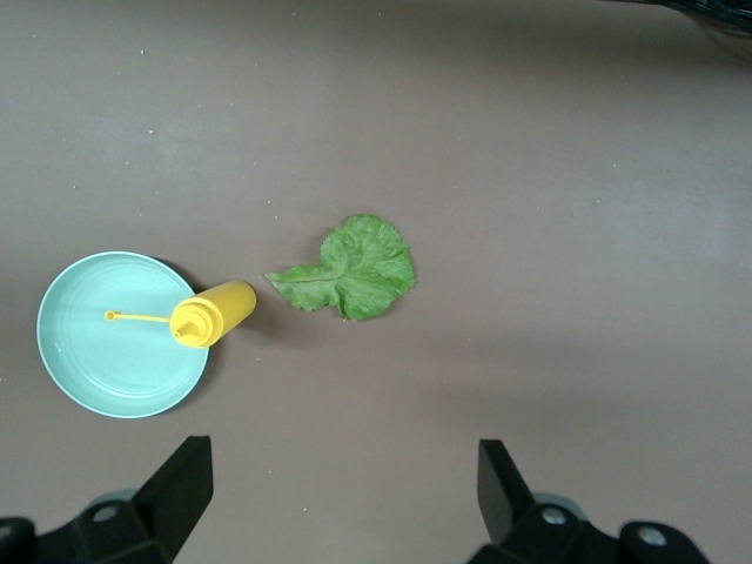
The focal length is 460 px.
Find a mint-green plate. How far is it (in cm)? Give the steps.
Pixel: (123, 367)
Edges: (100, 254), (139, 416)
Size in the image = sqrt((139 - 100)^2 + (416 - 254)^2) = 167 px
Real size: about 20.0 cm
Depth = focal length * real size / size in the image = 460 * 20.0 / 167 = 55.1 cm
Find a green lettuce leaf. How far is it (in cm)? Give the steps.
Pixel: (364, 270)
Edges: (303, 309), (402, 240)
Size in the image = sqrt((402 - 303)^2 + (309 - 240)^2) = 121 px
Real size: about 14.5 cm
Depth = focal length * real size / size in the image = 460 * 14.5 / 121 = 55.1 cm
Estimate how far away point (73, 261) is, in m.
0.542
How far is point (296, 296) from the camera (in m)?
0.546
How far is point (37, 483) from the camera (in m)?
0.569
